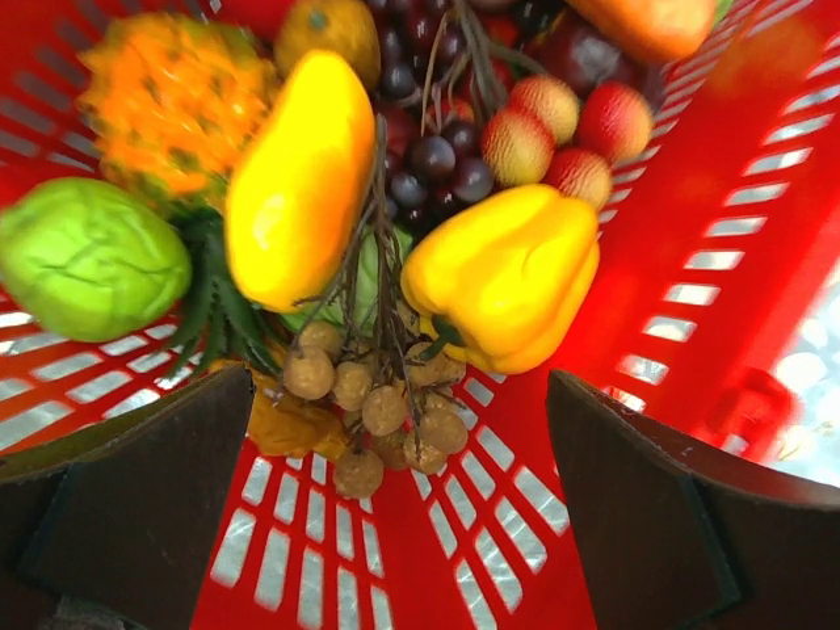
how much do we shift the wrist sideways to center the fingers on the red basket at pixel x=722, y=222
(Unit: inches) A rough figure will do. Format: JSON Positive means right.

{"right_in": 5}

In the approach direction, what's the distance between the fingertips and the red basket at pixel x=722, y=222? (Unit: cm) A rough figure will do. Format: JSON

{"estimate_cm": 8}

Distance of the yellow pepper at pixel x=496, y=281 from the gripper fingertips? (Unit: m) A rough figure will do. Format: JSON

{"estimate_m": 0.08}

